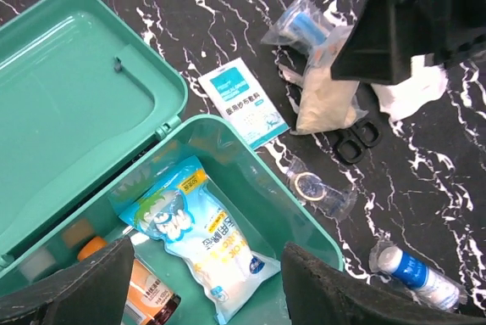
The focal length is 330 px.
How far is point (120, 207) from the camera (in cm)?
29.2
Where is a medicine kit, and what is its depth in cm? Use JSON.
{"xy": [63, 108], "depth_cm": 26.6}
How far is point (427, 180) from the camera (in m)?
0.390
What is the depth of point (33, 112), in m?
0.266
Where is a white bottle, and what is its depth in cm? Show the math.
Pixel: (424, 280)
Edge pixels: (379, 254), (457, 301)
Span in pixels = √((457 - 379)² + (301 - 254)²) = 91 px
True span ≈ 9.3 cm
Distance from the camera = focal length × true span / span in pixels = 330 × 9.3 / 91 = 33.7 cm
